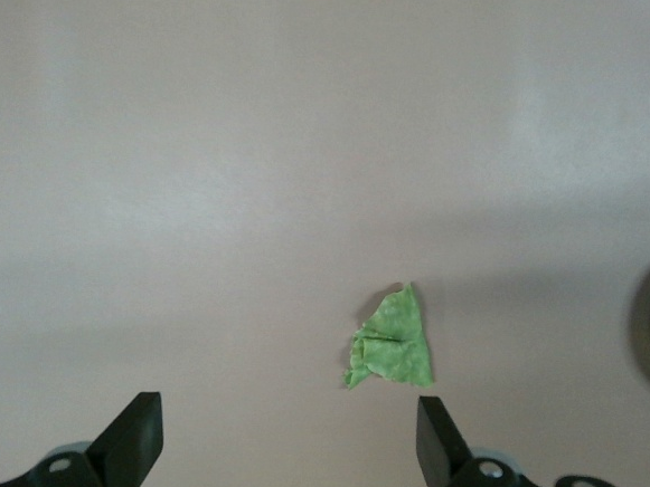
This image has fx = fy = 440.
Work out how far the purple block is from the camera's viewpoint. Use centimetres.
no purple block in this image
